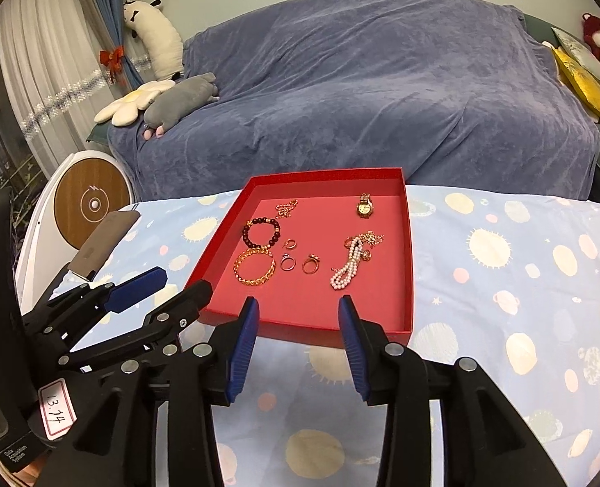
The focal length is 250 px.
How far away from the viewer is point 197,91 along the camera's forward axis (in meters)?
1.03

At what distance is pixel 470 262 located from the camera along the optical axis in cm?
25.4

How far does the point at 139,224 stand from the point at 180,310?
1.556 ft

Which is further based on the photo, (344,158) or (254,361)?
(344,158)

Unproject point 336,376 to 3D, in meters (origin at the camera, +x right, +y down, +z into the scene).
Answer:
(0.035, 0.125, 0.213)

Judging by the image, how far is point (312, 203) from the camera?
15.44 inches

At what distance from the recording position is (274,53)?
0.96 m

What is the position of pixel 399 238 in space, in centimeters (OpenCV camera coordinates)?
(12.6, -0.6, 30.5)

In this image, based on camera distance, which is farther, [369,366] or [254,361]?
[254,361]

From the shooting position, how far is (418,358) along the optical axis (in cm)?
7.0

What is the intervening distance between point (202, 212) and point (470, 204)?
46.0 centimetres

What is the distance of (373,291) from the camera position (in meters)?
0.26

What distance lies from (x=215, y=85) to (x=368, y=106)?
0.93m

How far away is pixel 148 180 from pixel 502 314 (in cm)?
134.9

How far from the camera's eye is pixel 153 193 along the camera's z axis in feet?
3.61

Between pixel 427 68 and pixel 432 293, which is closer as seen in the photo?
pixel 432 293

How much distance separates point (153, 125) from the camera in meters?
0.98

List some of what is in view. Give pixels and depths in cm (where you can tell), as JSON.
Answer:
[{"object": "gold bangle", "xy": [255, 267]}, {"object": "dark bead bracelet", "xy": [261, 232]}, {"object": "brown phone-like slab", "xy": [103, 243], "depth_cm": 45.4}, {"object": "shallow red tray", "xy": [407, 257]}, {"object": "gold chain", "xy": [286, 208]}, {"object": "gold watch", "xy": [365, 207], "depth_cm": 33.7}]
